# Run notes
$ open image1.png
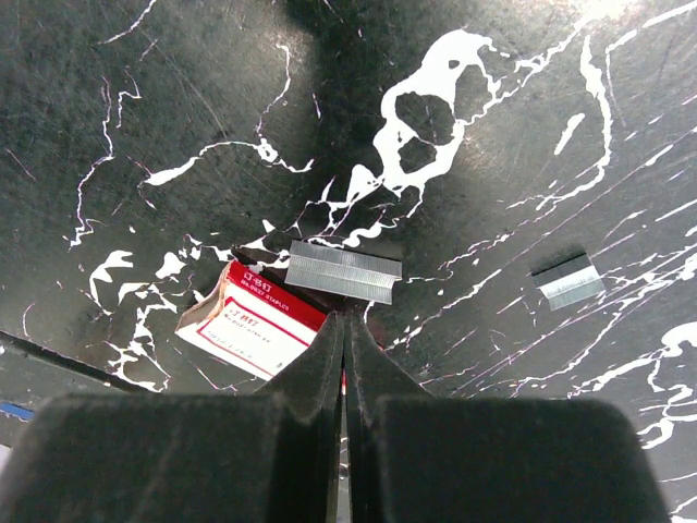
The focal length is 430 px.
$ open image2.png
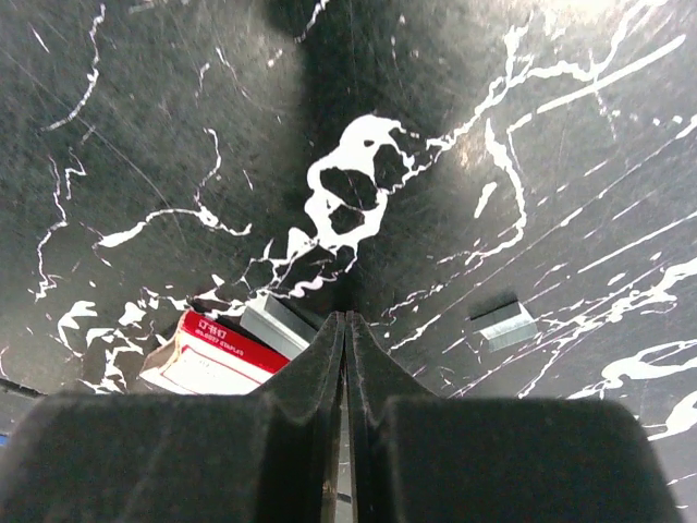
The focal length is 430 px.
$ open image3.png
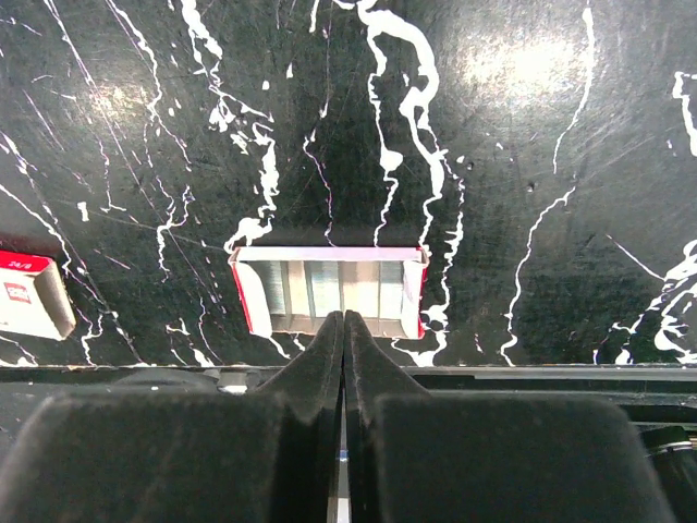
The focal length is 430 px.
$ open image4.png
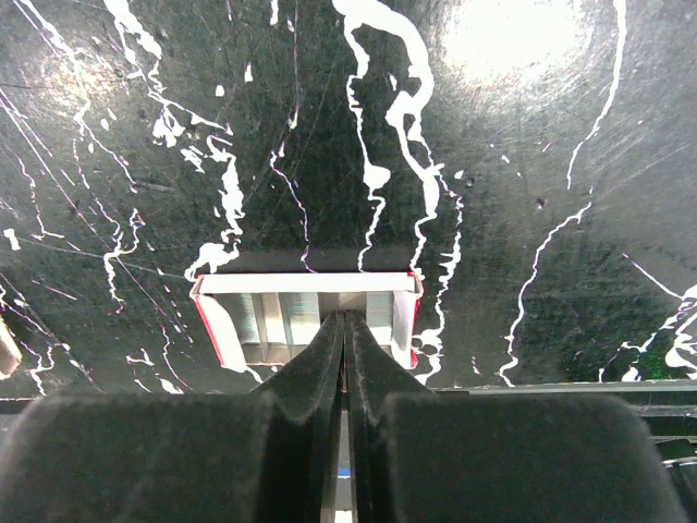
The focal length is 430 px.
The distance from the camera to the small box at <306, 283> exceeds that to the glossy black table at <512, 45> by 43 mm.
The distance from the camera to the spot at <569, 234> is 123 mm.
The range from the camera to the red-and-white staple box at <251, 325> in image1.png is 148 mm.
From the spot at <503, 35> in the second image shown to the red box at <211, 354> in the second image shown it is 128 mm.
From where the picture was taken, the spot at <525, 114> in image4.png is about 100 mm away.
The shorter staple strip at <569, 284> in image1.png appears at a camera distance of 136 mm.
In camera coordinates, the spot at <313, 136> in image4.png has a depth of 106 mm.
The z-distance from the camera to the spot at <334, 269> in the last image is 136 mm.
